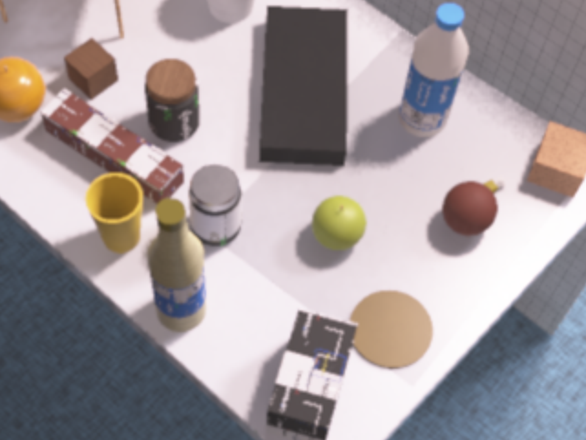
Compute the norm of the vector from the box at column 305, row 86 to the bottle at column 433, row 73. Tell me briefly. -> Roughly 0.18 m.
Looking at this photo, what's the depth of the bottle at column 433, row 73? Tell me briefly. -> Depth: 1.27 m.
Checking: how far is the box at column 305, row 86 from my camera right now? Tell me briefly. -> 1.37 m or so.
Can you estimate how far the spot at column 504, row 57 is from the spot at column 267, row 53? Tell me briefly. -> About 0.46 m, straight-line.
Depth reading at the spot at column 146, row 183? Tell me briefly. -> The camera is 1.29 m from the spot at column 146, row 183.
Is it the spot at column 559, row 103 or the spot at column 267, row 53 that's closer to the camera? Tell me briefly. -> It's the spot at column 267, row 53.
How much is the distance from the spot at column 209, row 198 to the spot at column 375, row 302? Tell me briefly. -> 0.23 m
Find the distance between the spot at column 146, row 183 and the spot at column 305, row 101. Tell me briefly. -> Looks like 0.23 m.
